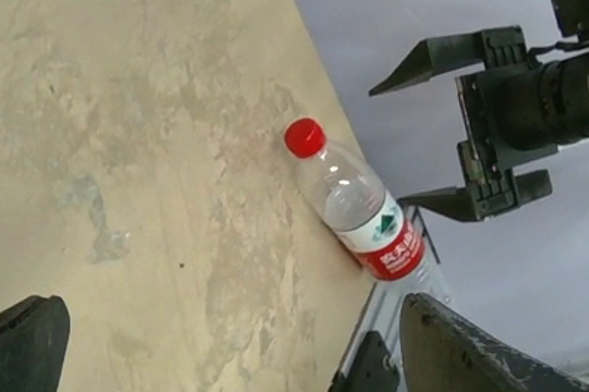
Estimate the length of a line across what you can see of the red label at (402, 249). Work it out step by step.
Real span ≈ 5.9 cm
Endpoints: (371, 272), (421, 236)
Span in pixels = √((421 − 371)² + (272 − 236)²) = 62 px
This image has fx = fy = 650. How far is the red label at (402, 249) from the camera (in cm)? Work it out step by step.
Depth = focal length × real span ÷ span in pixels = 650 × 5.9 ÷ 62 = 61.9 cm
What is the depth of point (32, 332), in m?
0.124
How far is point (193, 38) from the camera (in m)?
0.492
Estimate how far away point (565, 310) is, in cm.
77.5
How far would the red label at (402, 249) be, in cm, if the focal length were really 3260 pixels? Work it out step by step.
Depth = focal length × real span ÷ span in pixels = 3260 × 5.9 ÷ 62 = 310.2 cm
